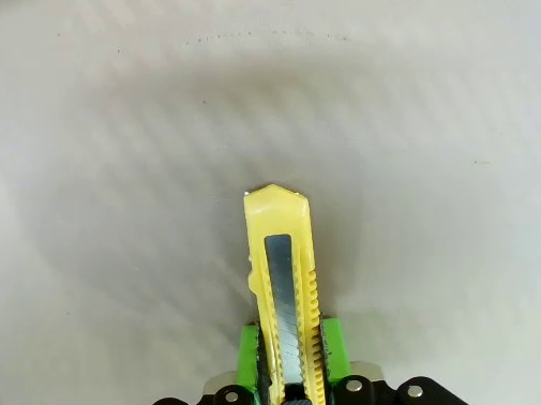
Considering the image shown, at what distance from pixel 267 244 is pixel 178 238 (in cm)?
3.4

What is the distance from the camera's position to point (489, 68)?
124 millimetres

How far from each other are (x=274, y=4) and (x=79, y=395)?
196 millimetres

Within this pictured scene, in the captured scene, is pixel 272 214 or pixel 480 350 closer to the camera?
pixel 272 214

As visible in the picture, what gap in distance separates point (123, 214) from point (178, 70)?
57 mm

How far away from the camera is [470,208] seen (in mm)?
137

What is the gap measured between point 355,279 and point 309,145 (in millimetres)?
54

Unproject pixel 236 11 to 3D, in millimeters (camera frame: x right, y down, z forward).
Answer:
(-11, -66, 122)

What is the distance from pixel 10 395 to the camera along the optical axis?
0.166 metres

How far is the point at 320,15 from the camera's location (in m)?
0.122

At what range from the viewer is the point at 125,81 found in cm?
12.8

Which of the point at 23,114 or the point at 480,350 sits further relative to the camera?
the point at 480,350

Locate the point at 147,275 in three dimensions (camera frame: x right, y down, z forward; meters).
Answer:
(-0.048, 0.028, 0.145)

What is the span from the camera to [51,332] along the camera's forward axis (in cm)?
15.3

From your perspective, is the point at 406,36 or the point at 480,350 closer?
the point at 406,36

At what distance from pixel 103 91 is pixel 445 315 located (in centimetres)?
16.2

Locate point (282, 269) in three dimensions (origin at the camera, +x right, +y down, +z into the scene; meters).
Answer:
(0.004, 0.023, 0.134)

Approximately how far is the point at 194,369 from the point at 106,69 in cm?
12.7

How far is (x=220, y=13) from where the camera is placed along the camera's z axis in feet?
0.400

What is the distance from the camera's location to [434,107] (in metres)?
0.129

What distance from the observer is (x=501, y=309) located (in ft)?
0.484
